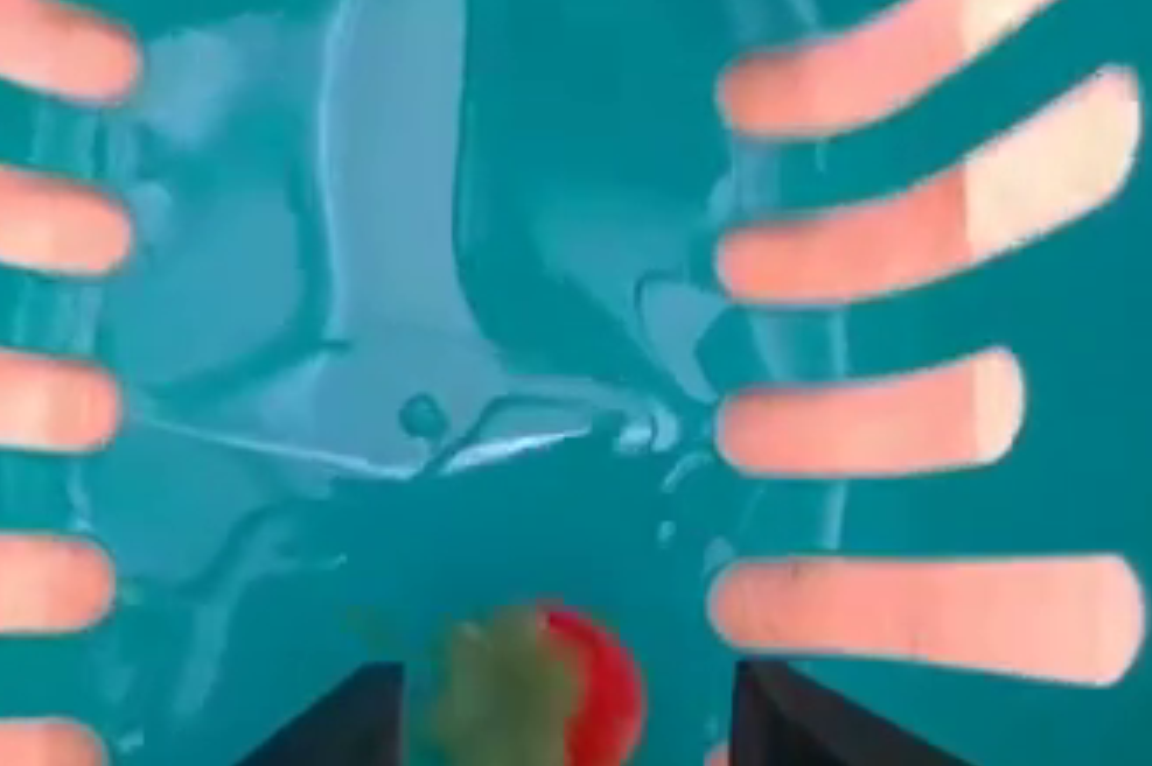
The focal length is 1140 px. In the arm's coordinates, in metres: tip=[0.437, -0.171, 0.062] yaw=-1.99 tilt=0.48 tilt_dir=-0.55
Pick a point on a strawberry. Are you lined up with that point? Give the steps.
Strawberry: at (533, 708)
Going straight down, the gripper lands at: (505, 685)
Offset right in the picture ≈ 0.003 m
Offset up in the picture ≈ -0.003 m
Picture right, in the arm's axes = (cos(yaw), sin(yaw)) = (cos(-1.99), sin(-1.99)) = (-0.407, -0.913)
Picture up, in the arm's axes = (-sin(yaw), cos(yaw)) = (0.913, -0.407)
Move = offset right · picture right + offset up · picture up = 0.003 · (-0.407, -0.913) + (-0.003) · (0.913, -0.407) = (-0.004, -0.002) m
Target = tip + move = (0.437, -0.171) + (-0.004, -0.002) = (0.433, -0.173) m
Distance to move = √((-0.004)² + (-0.002)²) = 0.004 m
Lined up (within 0.02 m)? 0.004 < 0.02, so yes
